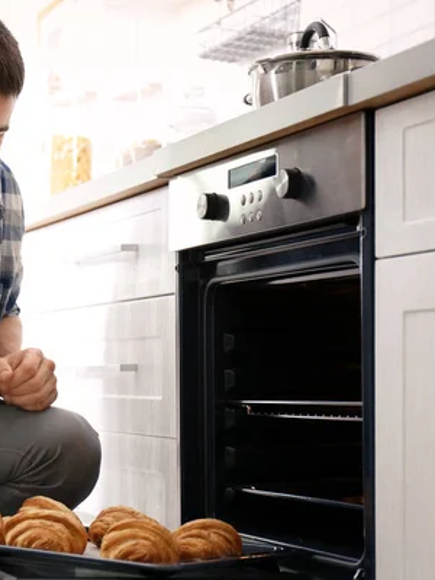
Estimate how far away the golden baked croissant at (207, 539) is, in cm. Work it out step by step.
Opposite edges: (174, 541), (240, 536)
True span ≈ 8.7 cm
Span in the image = √((240 - 174)² + (541 - 536)²) = 66 px
Focal length ≈ 1050 px
Depth = focal length × true span / span in the image = 1050 × 8.7 / 66 = 138.4 cm
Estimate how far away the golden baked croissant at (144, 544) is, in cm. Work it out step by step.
Opposite edges: (100, 541), (178, 548)
True span ≈ 9.5 cm
Span in the image = √((178 - 100)² + (548 - 541)²) = 78 px
Depth = focal length × true span / span in the image = 1050 × 9.5 / 78 = 127.9 cm
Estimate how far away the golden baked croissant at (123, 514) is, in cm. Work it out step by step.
Opposite edges: (89, 540), (147, 515)
True span ≈ 8.9 cm
Span in the image = √((147 - 89)² + (540 - 515)²) = 63 px
Depth = focal length × true span / span in the image = 1050 × 8.9 / 63 = 148.3 cm
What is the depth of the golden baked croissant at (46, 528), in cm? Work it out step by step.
Opposite edges: (5, 525), (86, 533)
True span ≈ 10.6 cm
Span in the image = √((86 - 5)² + (533 - 525)²) = 81 px
Depth = focal length × true span / span in the image = 1050 × 10.6 / 81 = 137.4 cm
